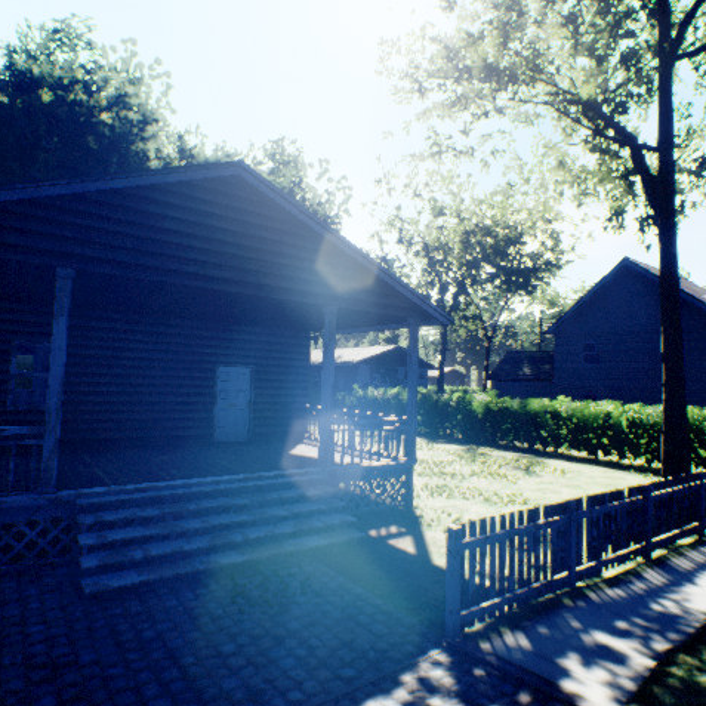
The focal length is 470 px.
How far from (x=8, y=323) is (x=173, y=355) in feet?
12.6

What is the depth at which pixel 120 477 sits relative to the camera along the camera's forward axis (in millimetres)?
8631

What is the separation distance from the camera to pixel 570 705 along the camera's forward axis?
441cm

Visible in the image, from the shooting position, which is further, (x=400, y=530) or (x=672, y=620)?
(x=400, y=530)

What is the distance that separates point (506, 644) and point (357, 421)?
571cm

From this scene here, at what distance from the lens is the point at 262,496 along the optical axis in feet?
28.0

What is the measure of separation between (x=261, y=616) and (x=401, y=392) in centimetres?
2335

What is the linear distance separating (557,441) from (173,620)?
18.8 metres

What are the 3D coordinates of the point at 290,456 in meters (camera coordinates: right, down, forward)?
(-1.55, 2.55, 11.69)

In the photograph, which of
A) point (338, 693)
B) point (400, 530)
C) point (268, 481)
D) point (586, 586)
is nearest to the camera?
point (338, 693)

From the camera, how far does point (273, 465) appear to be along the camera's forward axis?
1043 centimetres

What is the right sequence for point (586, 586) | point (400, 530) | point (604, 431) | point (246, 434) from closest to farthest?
point (586, 586) → point (400, 530) → point (246, 434) → point (604, 431)

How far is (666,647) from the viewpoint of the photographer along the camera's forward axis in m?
5.43

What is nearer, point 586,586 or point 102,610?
point 102,610

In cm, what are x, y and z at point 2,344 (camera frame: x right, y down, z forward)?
(-806, -21, 1062)

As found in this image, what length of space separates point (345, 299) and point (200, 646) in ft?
22.8

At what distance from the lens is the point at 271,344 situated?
48.5 feet

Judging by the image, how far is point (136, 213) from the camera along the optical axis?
306 inches

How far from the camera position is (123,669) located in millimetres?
4662

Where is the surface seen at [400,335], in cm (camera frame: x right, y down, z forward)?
(784, -305, 7993)

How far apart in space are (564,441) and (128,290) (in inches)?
721

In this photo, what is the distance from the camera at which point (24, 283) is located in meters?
8.54

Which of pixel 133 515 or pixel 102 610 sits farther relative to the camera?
pixel 133 515
